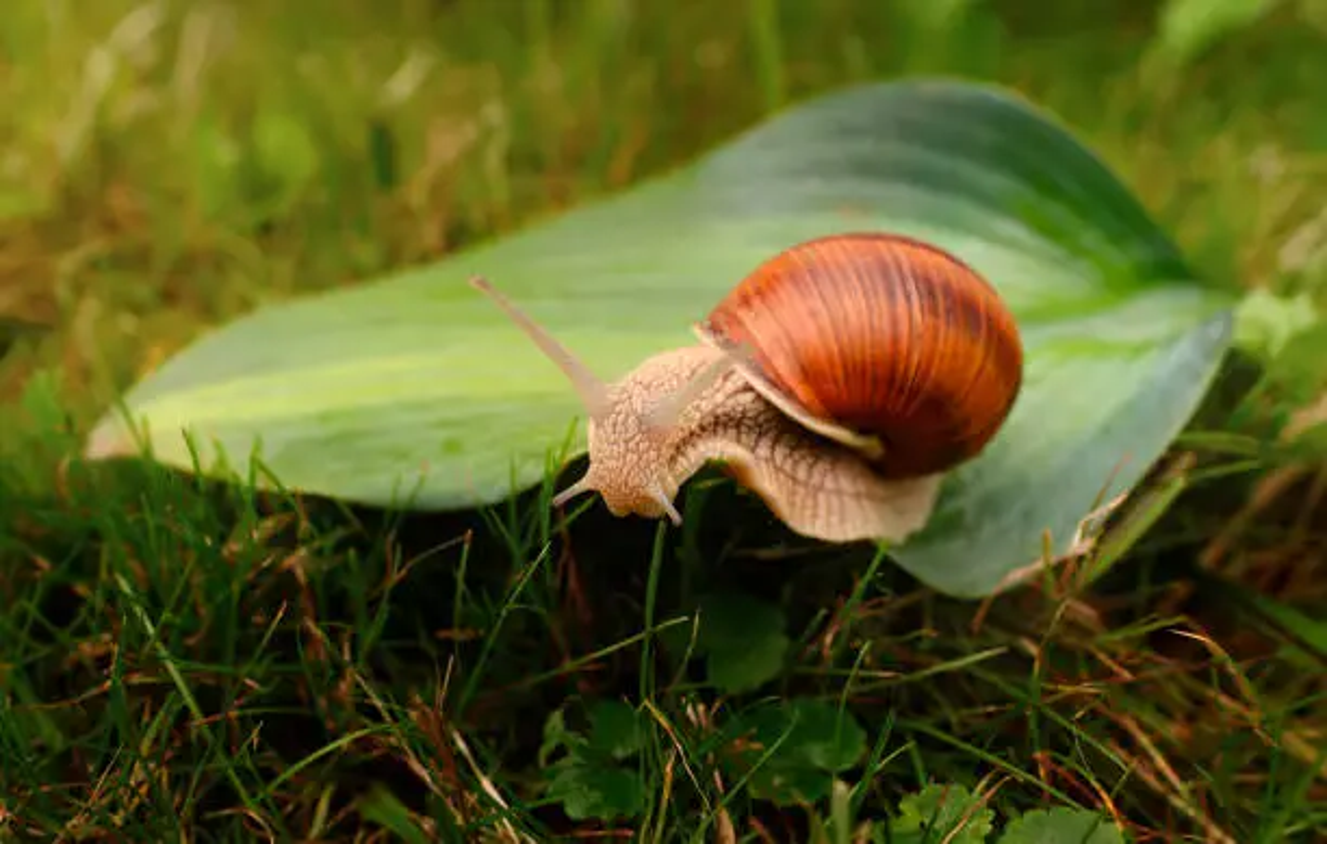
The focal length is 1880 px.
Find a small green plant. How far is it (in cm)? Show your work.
Location: (595, 762)
Edge pixels: (593, 704), (597, 816)
Span in pixels = √((597 - 593)² + (816 - 704)²) = 112 px
Real span ≈ 1.2 cm
Depth = focal length · real span / span in pixels = 1880 · 1.2 / 112 = 20.1 cm
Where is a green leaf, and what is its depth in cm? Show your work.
Location: (668, 263)
Edge pixels: (96, 428), (1224, 298)
Span in pixels = √((1224 - 96)² + (428 - 298)²) = 1135 px
Real span ≈ 14.7 cm
Depth = focal length · real span / span in pixels = 1880 · 14.7 / 1135 = 24.3 cm
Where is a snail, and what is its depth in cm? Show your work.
Location: (809, 389)
Edge pixels: (588, 432), (1022, 346)
Span in pixels = √((1022 - 588)² + (432 - 346)²) = 442 px
Real span ≈ 5.1 cm
Depth = focal length · real span / span in pixels = 1880 · 5.1 / 442 = 21.7 cm
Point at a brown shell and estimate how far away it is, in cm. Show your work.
Location: (879, 343)
Edge pixels: (736, 287), (1013, 400)
Span in pixels = √((1013 - 736)² + (400 - 287)²) = 299 px
Real span ≈ 3.5 cm
Depth = focal length · real span / span in pixels = 1880 · 3.5 / 299 = 22.0 cm
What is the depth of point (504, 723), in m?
0.215
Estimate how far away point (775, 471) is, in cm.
22.2
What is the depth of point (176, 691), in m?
0.203
